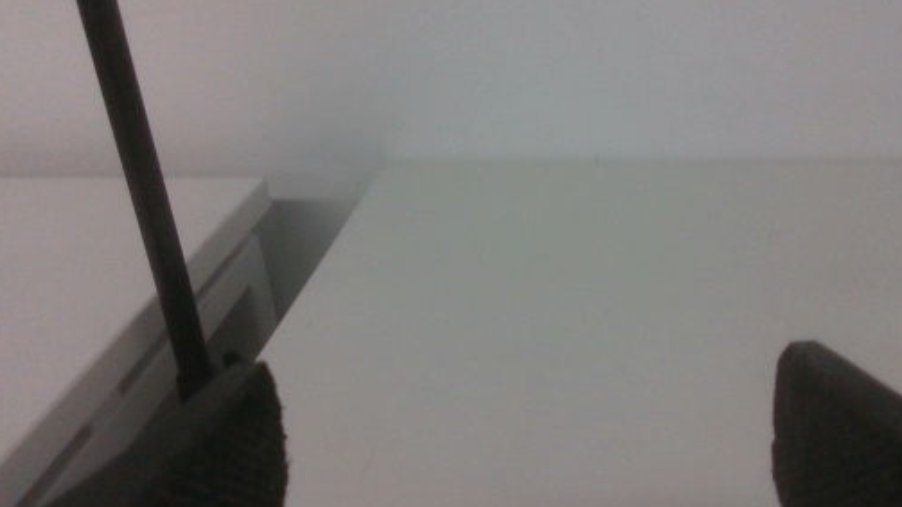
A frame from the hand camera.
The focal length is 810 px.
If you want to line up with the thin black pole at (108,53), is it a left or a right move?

left

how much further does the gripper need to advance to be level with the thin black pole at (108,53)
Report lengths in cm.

around 31.9 cm

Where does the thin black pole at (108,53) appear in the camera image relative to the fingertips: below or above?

above

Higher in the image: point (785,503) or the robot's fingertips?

the robot's fingertips

